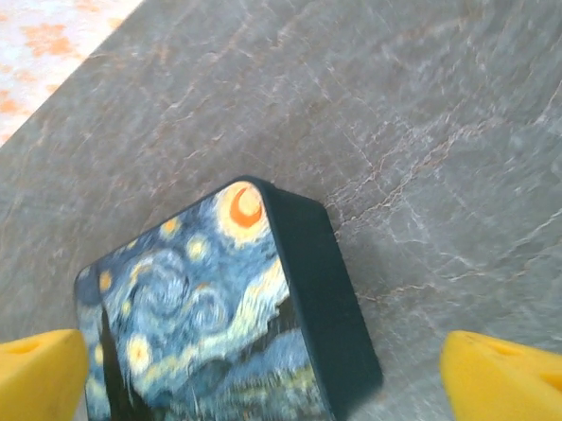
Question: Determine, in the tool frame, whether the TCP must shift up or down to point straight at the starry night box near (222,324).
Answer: Down.

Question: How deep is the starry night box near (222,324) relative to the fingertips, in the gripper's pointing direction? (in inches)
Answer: 2.8 in.

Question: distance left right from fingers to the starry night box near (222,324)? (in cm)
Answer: 2.0 cm to the left.

